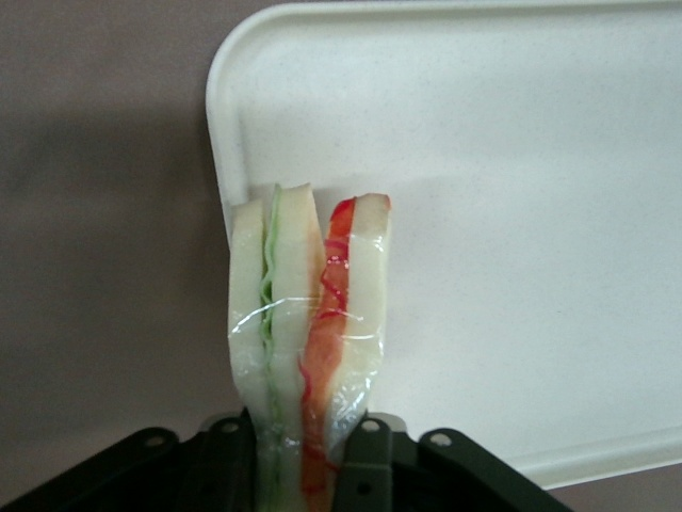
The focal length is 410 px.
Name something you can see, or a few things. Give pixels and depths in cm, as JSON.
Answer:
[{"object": "tray", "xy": [510, 160], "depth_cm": 18.4}, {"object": "sandwich", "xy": [309, 298], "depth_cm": 11.7}]

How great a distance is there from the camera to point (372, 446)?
0.106m

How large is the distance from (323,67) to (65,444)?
0.700 ft

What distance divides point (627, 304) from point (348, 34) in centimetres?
20.4

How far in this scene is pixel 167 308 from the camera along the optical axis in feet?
0.606

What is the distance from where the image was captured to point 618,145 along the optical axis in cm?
19.1

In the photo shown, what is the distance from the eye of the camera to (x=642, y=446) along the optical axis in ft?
0.903

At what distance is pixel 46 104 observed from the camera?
14.8 cm

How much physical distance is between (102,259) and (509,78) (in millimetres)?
186

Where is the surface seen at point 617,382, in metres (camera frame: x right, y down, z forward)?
(0.166, 0.073, 0.249)

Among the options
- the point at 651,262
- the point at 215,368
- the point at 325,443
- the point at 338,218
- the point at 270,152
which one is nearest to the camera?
the point at 325,443

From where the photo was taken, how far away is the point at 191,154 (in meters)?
0.162

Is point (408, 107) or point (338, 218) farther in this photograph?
point (408, 107)

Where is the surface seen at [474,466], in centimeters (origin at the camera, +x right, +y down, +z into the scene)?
(3.1, 4.9, 9.8)

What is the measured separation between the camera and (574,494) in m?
0.286

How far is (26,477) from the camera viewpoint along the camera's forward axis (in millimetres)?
206

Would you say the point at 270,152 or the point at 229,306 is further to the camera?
the point at 270,152

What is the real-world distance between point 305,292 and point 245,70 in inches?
3.48
